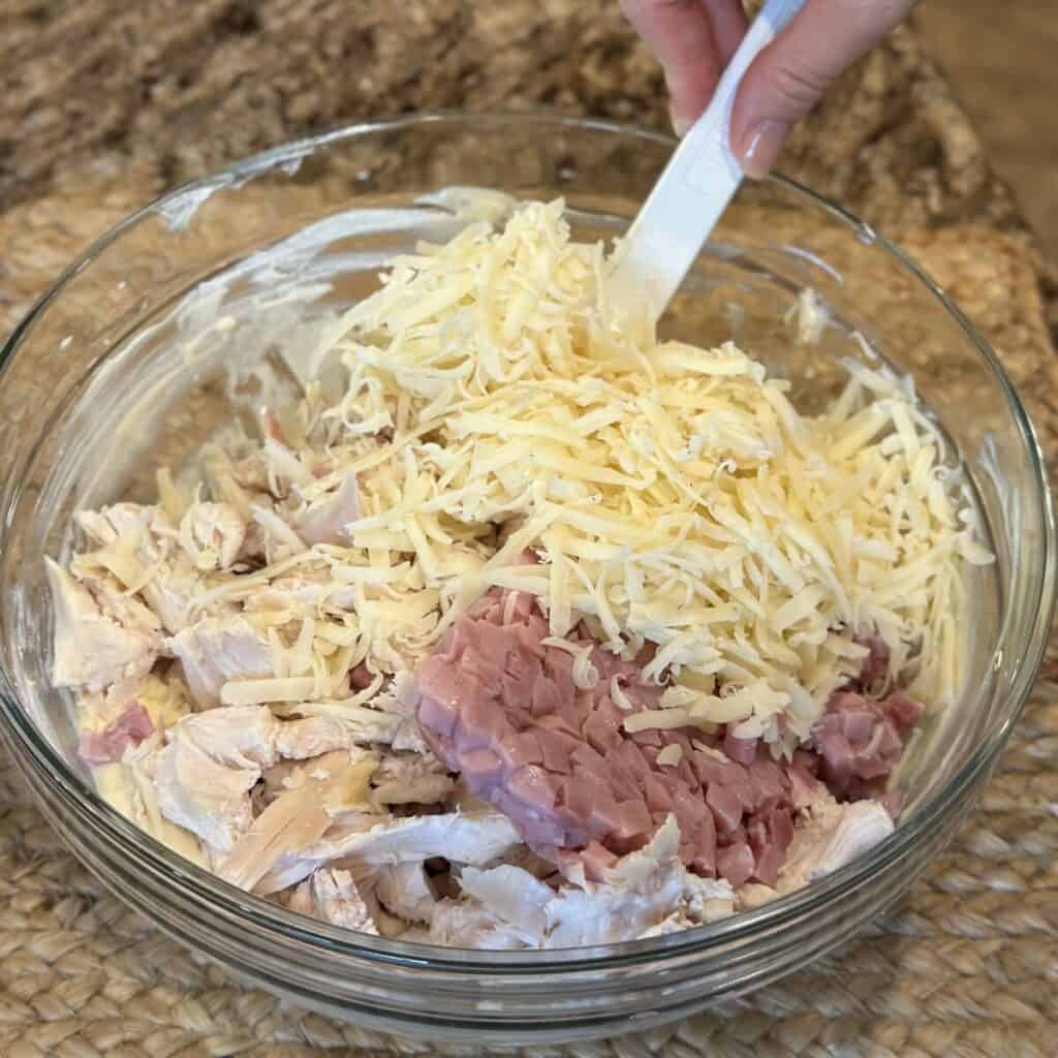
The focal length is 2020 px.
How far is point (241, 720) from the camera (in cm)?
44.4
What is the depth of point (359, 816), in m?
0.435
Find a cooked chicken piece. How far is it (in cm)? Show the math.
Position in the image: (599, 902)
Edges: (483, 909), (730, 888)
Size in the image = sqrt((730 - 483)**2 + (909 - 888)**2) = 248 px
Real size ~ 5.1 cm
Distance = focal length * real size / size in the image = 2020 * 5.1 / 248 = 41.5 cm
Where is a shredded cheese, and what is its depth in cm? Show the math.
Position in the image: (610, 493)
Edges: (216, 455), (990, 557)
Size in the image = sqrt((990 - 216)**2 + (557 - 455)**2) = 781 px
Real size ~ 18.2 cm
Distance = focal length * real size / size in the image = 2020 * 18.2 / 781 = 47.1 cm
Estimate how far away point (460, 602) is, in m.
0.450
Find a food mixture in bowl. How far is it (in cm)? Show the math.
Position in the image: (525, 615)
Edges: (55, 659), (988, 558)
Size in the image = sqrt((988 - 55)**2 + (659 - 558)**2) = 938 px
Real size ~ 21.3 cm
Distance = focal length * real size / size in the image = 2020 * 21.3 / 938 = 45.9 cm
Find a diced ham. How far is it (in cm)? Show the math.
Position in the image: (620, 772)
Edges: (416, 708), (878, 792)
Size in the image = sqrt((878 - 416)**2 + (792 - 708)**2) = 470 px
Real size ~ 10.1 cm
Distance = focal length * real size / size in the image = 2020 * 10.1 / 470 = 43.4 cm
